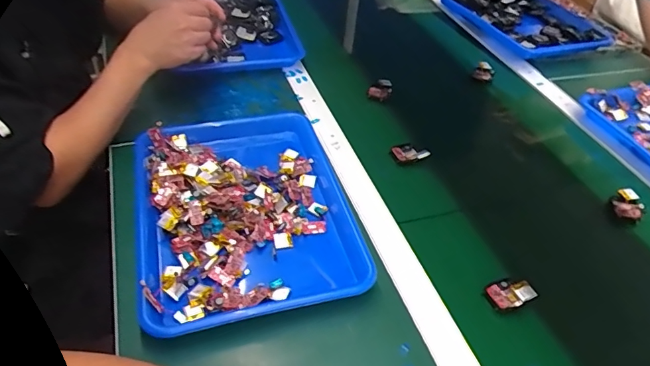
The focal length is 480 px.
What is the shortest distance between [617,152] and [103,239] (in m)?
0.80

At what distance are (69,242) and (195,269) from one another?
1.021 feet

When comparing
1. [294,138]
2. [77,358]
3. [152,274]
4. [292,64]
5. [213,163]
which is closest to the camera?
[77,358]

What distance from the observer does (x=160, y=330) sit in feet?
1.50

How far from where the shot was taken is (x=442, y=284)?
1.911 ft

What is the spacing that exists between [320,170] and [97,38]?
1.818 feet

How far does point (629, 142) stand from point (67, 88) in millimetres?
893

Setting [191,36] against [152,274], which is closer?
[152,274]

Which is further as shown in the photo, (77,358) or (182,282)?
(182,282)

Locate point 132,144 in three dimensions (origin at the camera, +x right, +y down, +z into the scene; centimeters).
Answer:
(-27.1, -5.4, 68.0)

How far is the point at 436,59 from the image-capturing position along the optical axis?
3.117 feet

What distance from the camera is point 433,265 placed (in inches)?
23.35

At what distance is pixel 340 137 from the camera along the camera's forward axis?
733 mm

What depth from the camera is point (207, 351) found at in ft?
1.55

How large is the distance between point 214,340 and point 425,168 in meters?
0.38

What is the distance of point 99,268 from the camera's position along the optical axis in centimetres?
74.2

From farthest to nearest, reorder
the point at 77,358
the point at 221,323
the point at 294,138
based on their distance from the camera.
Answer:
the point at 294,138, the point at 221,323, the point at 77,358

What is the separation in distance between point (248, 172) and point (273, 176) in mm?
34

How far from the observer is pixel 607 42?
0.95 meters

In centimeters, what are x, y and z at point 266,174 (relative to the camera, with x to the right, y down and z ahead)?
(-7.7, -1.2, 63.8)

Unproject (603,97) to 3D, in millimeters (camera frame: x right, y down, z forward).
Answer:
(462, -142, 801)

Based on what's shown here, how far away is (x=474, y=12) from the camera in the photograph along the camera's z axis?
3.303ft
